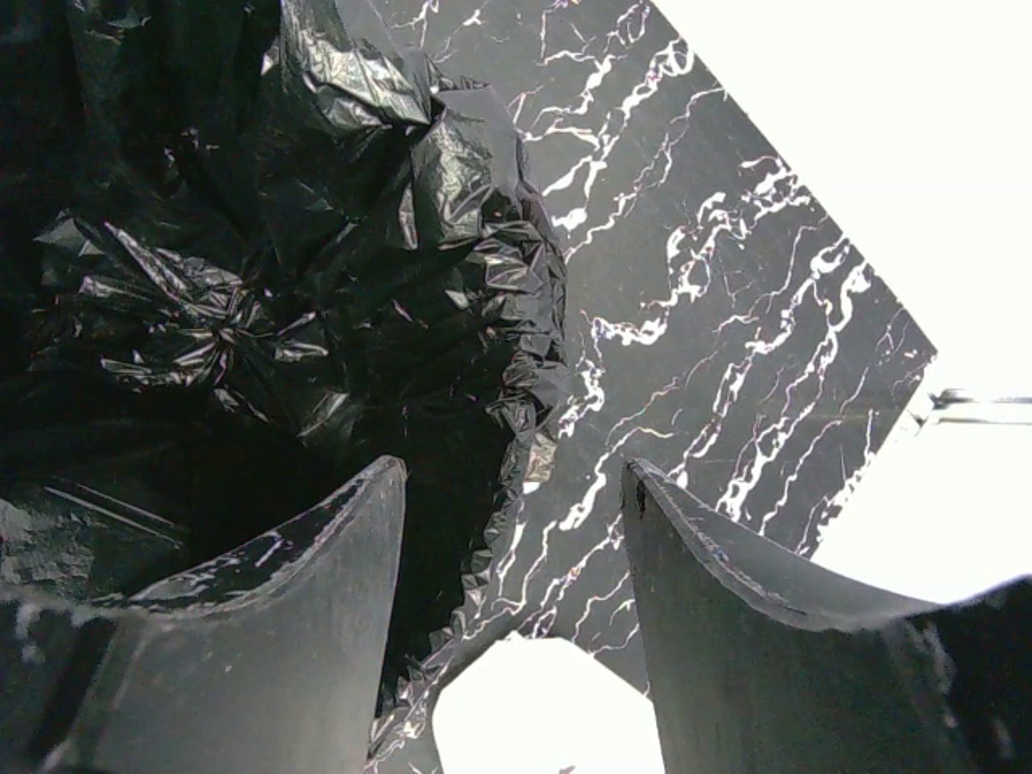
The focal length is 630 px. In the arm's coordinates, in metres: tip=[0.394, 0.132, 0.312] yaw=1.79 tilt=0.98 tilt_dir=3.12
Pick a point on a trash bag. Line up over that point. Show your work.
Trash bag: pixel (274, 136)
Going straight down, the gripper lands at: (482, 470)
Error right in the picture ≈ -0.056 m
Error up in the picture ≈ 0.097 m
Picture right, in the arm's axes = (cos(yaw), sin(yaw)) = (cos(1.79), sin(1.79)) = (-0.217, 0.976)
Picture up, in the arm's axes = (-sin(yaw), cos(yaw)) = (-0.976, -0.217)
Move = error right × picture right + error up × picture up = -0.056 × (-0.217, 0.976) + 0.097 × (-0.976, -0.217) = (-0.083, -0.076) m
Goal = tip + move = (0.394, 0.132) + (-0.083, -0.076) = (0.311, 0.056) m
Distance to move = √((-0.083)² + (-0.076)²) = 0.113 m
Lined up to begin with (within 0.02 m)? 0.113 ≥ 0.02, so no
